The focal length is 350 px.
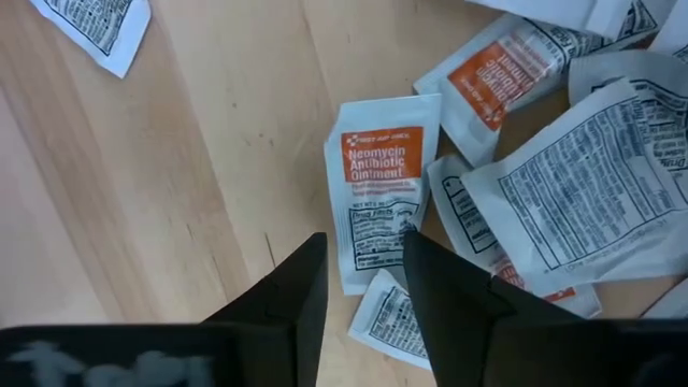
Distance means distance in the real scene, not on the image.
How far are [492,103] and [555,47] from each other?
0.018 m

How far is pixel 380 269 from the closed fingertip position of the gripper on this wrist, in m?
0.009

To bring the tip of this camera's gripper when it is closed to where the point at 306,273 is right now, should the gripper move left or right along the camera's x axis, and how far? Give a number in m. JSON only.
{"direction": "left", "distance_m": 0.018}

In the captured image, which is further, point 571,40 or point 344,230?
point 344,230

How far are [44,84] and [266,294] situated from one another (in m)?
0.127

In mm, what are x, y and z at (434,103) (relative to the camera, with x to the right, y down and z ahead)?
(25, -24, 94)

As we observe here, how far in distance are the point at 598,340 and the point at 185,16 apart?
127mm

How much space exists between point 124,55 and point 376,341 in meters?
0.130

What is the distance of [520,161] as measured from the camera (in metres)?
0.086

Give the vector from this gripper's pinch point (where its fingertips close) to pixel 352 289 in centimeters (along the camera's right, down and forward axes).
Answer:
(-0.7, 1.5, 1.0)

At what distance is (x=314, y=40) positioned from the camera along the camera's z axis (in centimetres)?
10.2

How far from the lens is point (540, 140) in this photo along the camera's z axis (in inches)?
3.32

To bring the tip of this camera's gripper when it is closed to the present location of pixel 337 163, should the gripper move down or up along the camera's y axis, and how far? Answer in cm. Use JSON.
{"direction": "up", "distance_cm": 2.7}

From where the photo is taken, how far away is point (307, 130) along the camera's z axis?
0.360 ft

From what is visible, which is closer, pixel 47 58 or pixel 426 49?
pixel 426 49

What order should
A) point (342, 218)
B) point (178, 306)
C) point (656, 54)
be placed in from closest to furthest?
point (656, 54) < point (342, 218) < point (178, 306)

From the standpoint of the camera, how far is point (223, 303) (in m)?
0.137

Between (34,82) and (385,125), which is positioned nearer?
(385,125)

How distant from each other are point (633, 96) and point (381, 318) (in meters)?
0.094

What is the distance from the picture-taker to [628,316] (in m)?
0.101

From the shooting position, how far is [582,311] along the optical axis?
0.100 meters

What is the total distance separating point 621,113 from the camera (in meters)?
0.080

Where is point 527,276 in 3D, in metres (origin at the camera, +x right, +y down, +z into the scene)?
(0.052, 0.024, 0.098)

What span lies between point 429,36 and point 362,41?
0.018 m

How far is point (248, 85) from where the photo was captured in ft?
0.362

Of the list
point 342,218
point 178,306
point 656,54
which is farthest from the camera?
point 178,306

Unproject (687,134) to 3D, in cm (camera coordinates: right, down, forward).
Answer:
(8.1, -1.3, 8.1)
